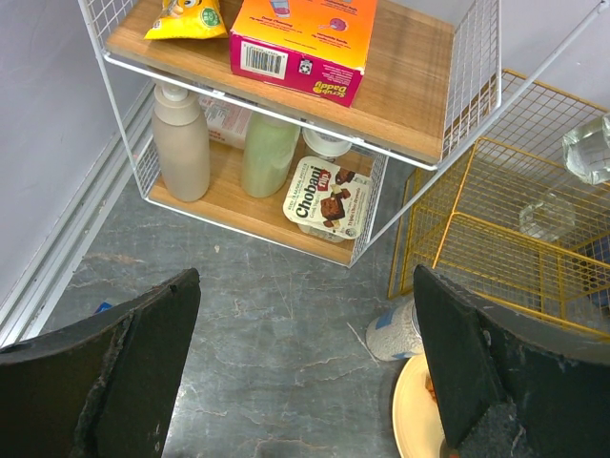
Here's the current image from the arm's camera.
State whether the yellow plate at <416, 417> appears left or right of the gripper.

right

For alignment with the bottle at <178, 116>, what lateral step should the arm take?

left by 13.2cm

would 7cm of forward travel leave the gripper short of the yellow plate at <416, 417>
Reply YES or NO.

NO

